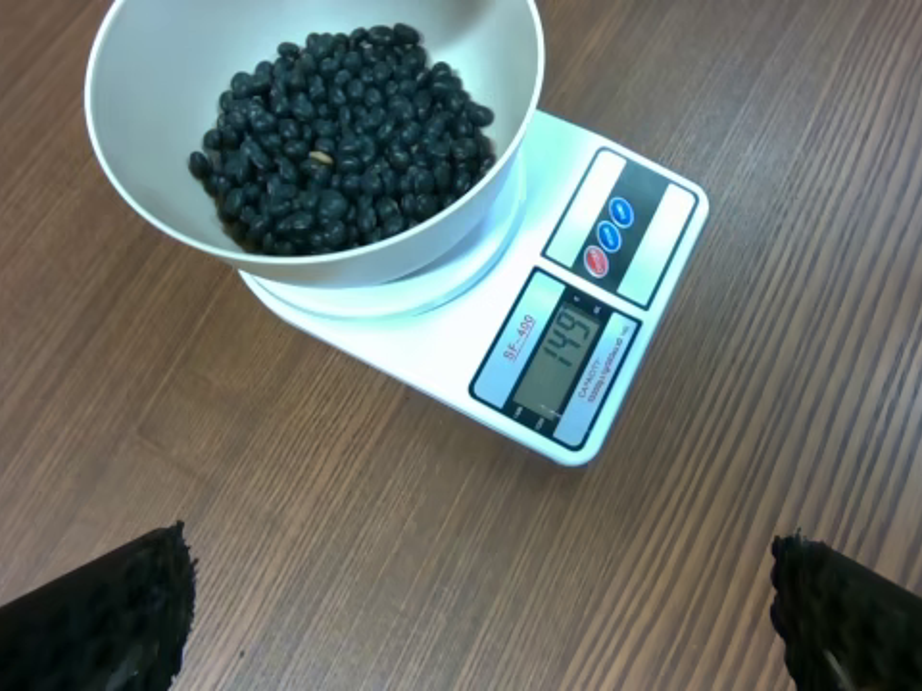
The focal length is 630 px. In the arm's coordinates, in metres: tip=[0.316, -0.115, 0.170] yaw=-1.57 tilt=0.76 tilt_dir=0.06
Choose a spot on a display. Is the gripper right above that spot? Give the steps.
Display: at (561, 352)
Where the gripper would land: (517, 551)
Gap right in the image ~ 0.020 m
Gap up in the image ~ 0.085 m
Image right, in the arm's axes = (cos(yaw), sin(yaw)) = (cos(-1.57), sin(-1.57)) = (0.001, -1.000)
Image up, in the arm's axes = (-sin(yaw), cos(yaw)) = (1.000, 0.001)
Move = gap right * image right + gap up * image up = 0.020 * (0.001, -1.000) + 0.085 * (1.000, 0.001) = (0.085, -0.020) m
New position = tip + move = (0.316, -0.115) + (0.085, -0.020) = (0.401, -0.135) m
Distance to move = sqrt(0.085**2 + (-0.020)**2) = 0.087 m
Lined up (within 0.02 m)? 0.087 >= 0.02, so no
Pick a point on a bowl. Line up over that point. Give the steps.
Bowl: at (173, 45)
Where the gripper would land: (517, 551)
Gap right in the image ~ -0.141 m
Gap up in the image ~ 0.199 m
Image right, in the arm's axes = (cos(yaw), sin(yaw)) = (cos(-1.57), sin(-1.57)) = (0.001, -1.000)
Image up, in the arm's axes = (-sin(yaw), cos(yaw)) = (1.000, 0.001)
Move = gap right * image right + gap up * image up = -0.141 * (0.001, -1.000) + 0.199 * (1.000, 0.001) = (0.199, 0.141) m
New position = tip + move = (0.316, -0.115) + (0.199, 0.141) = (0.515, 0.026) m
Distance to move = sqrt(0.199**2 + 0.141**2) = 0.244 m
Lined up before the move (within 0.02 m)? 0.244 >= 0.02, so no
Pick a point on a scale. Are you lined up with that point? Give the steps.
Scale: at (509, 329)
Where the gripper would land: (517, 551)
Gap right in the image ~ -0.003 m
Gap up in the image ~ 0.095 m
Image right, in the arm's axes = (cos(yaw), sin(yaw)) = (cos(-1.57), sin(-1.57)) = (0.001, -1.000)
Image up, in the arm's axes = (-sin(yaw), cos(yaw)) = (1.000, 0.001)
Move = gap right * image right + gap up * image up = -0.003 * (0.001, -1.000) + 0.095 * (1.000, 0.001) = (0.095, 0.003) m
New position = tip + move = (0.316, -0.115) + (0.095, 0.003) = (0.411, -0.112) m
Distance to move = sqrt(0.095**2 + 0.003**2) = 0.095 m
Lined up (within 0.02 m)? 0.095 >= 0.02, so no
